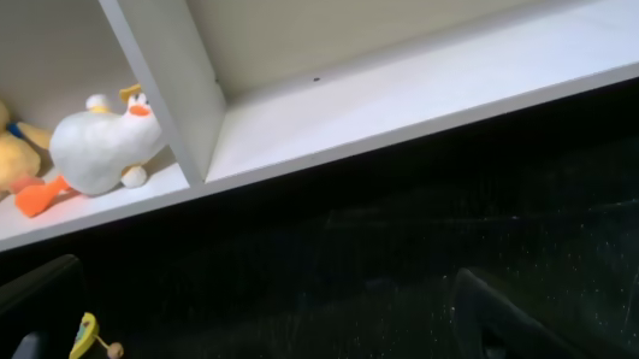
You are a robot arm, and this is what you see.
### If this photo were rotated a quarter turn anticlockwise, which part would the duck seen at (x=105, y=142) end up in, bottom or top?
bottom

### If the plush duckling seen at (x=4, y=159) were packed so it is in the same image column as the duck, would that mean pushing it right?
yes

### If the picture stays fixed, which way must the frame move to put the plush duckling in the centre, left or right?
left

